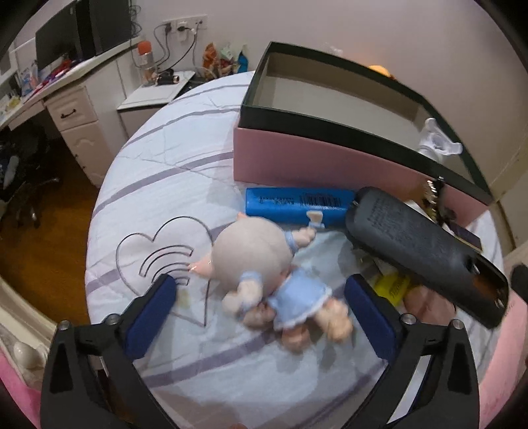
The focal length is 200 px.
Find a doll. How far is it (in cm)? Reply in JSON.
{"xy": [250, 258], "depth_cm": 8.2}
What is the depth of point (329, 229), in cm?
13.0
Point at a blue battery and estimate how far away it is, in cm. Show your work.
Pixel: (277, 204)
Edges: (298, 224), (300, 187)
Size in pixels = sqrt((300 - 298)**2 + (224 - 187)**2) = 37 px
Physical size ~ 2.4 cm
Depth = focal length * physical size / size in pixels = 200 * 2.4 / 37 = 13.0 cm
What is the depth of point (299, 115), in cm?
9.6
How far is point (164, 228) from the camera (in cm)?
11.6
